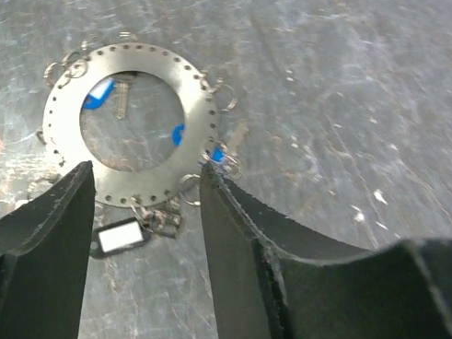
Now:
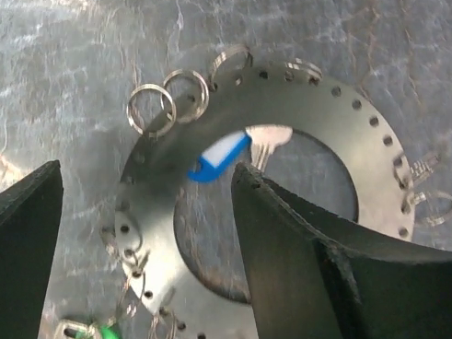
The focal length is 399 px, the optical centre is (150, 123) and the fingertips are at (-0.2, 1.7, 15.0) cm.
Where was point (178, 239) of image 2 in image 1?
[85, 143]
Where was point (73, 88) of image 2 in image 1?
[16, 75]
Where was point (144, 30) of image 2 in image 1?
[50, 43]
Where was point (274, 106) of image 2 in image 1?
[125, 64]
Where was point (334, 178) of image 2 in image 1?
[168, 96]
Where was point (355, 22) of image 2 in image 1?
[159, 22]
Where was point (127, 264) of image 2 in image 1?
[55, 159]
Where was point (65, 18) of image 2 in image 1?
[10, 45]
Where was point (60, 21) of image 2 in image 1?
[7, 46]
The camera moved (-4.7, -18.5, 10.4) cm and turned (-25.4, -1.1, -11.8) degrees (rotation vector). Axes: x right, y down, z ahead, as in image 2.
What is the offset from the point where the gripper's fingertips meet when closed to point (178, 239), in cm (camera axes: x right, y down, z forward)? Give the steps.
Match in image 1: (85, 143)
Lens distortion: small
Without the rotation = (85, 143) rotated by (25.4, 1.1, 11.8) degrees = (104, -56)
Shift in y = -56 − 239 = -295 px
Pixels from centre = -56 − 123 = -179 px
Depth = (focal length × move down − pixels from centre × move ahead) ÷ shift = (399 × (-18.5) − (-179) × 10.4) ÷ (-295) = (-7381.5 − (-1861.6)) ÷ (-295) = -5519.9 ÷ (-295) = 18.7 cm
Right of the camera = (x − centre x) × depth ÷ focal length = (178 − 150) × 18.7 ÷ 399 = 1.3 cm
Down from the camera = (y − centre y) × depth ÷ focal length = (239 − 123) × 18.7 ÷ 399 = 5.4 cm
From the fingertips = (right, down, depth) − fingertips = (1.3, 5.4, 18.7) − (-0.2, 1.7, 15.0) = (1.5, 3.7, 3.7) cm
Between the fingers? no
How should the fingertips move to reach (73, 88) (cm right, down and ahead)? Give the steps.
Match in image 1: (16, 75)
Lens distortion: small
Without the rotation = (16, 75) rotated by (25.4, 1.1, 11.8) degrees = (35, -160)
Shift in y = -160 − 88 = -248 px
Pixels from centre = -160 − 123 = -283 px
Depth = (focal length × move down − pixels from centre × move ahead) ÷ shift = (399 × (-18.5) − (-283) × 10.4) ÷ (-248) = (-7381.5 − (-2943.2)) ÷ (-248) = -4438.3 ÷ (-248) = 17.9 cm
Right of the camera = (x − centre x) × depth ÷ focal length = (73 − 150) × 17.9 ÷ 399 = -3.5 cm
Down from the camera = (y − centre y) × depth ÷ focal length = (88 − 123) × 17.9 ÷ 399 = -1.6 cm
From the fingertips = (right, down, depth) − fingertips = (-3.5, -1.6, 17.9) − (-0.2, 1.7, 15.0) = (-3.3, -3.3, 2.9) cm
Between the fingers? no
